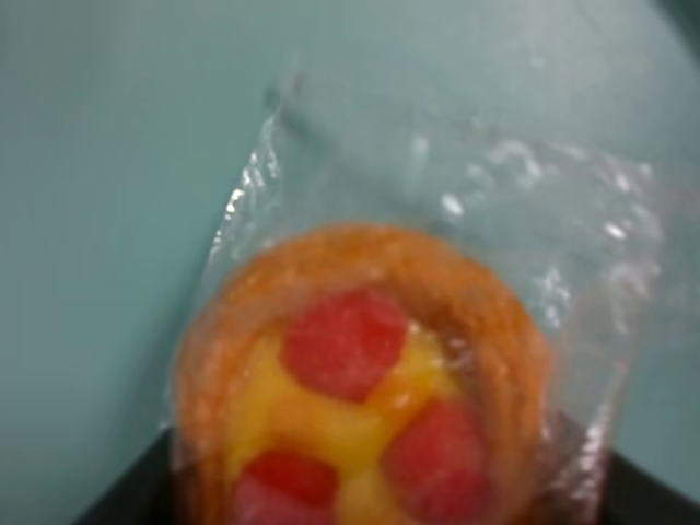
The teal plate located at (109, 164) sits 5.3 in from the camera.
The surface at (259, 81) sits 5.3 in from the camera.
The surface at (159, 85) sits 5.3 in from the camera.
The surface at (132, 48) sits 5.3 in from the camera.
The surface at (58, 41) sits 5.2 in from the camera.
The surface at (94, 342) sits 5.2 in from the camera.
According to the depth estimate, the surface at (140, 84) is 5.3 in from the camera.
